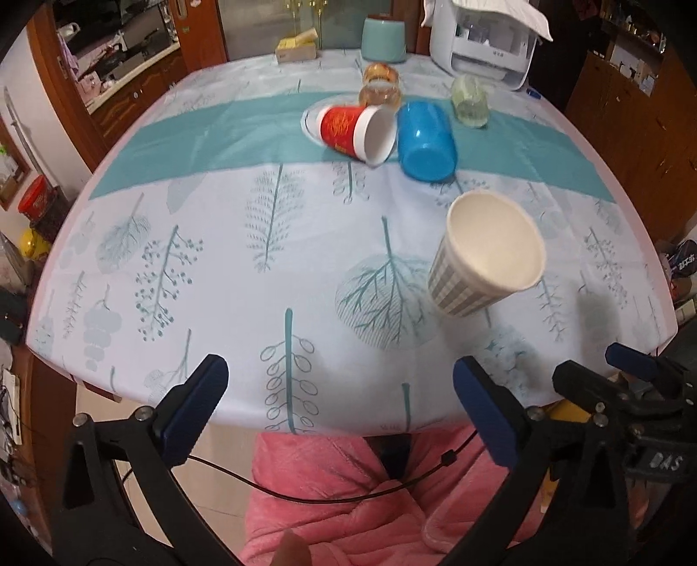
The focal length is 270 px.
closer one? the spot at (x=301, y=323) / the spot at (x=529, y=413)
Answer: spot at (x=529, y=413)
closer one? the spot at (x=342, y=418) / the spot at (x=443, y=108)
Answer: spot at (x=342, y=418)
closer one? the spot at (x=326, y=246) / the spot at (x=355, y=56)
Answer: spot at (x=326, y=246)
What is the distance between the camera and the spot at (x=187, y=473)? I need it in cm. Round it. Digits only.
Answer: 63
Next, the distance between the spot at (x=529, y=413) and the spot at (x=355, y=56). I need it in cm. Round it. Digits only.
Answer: 81
